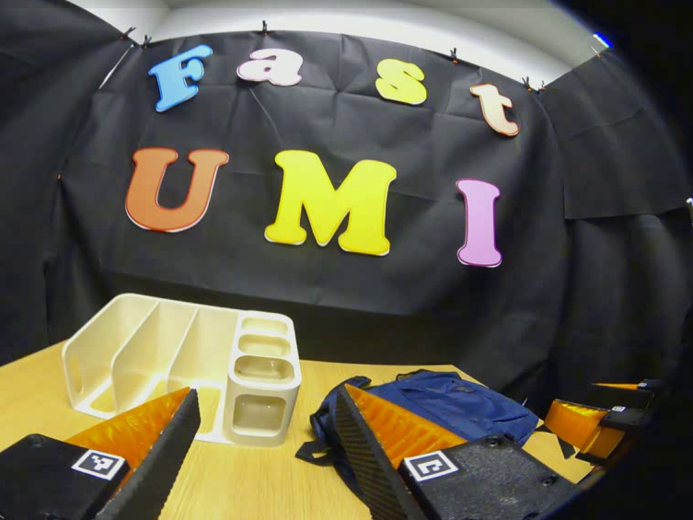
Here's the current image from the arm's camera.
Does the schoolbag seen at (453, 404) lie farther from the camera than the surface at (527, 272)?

Nope

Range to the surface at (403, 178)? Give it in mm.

901 mm, roughly.

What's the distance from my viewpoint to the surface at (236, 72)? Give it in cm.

About 80.6 cm from the camera.

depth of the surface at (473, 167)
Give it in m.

It's about 0.933 m away.

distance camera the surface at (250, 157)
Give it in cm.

The surface at (250, 157) sits about 81.1 cm away.

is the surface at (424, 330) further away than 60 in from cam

Nope

